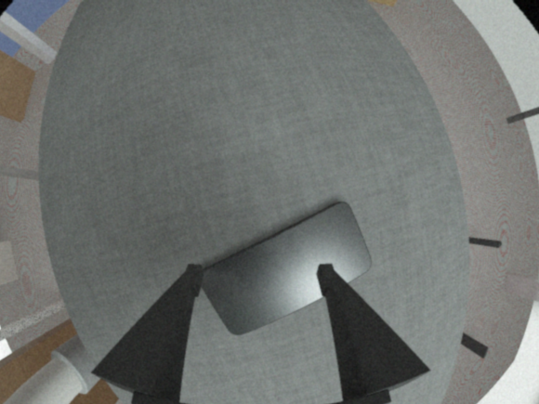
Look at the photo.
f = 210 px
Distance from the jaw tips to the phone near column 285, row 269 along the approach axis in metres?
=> 0.042 meters
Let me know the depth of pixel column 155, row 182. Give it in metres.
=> 0.175 meters
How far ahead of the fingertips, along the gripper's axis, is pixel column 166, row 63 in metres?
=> 0.166 meters
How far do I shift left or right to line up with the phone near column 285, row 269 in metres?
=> 0.022 meters right
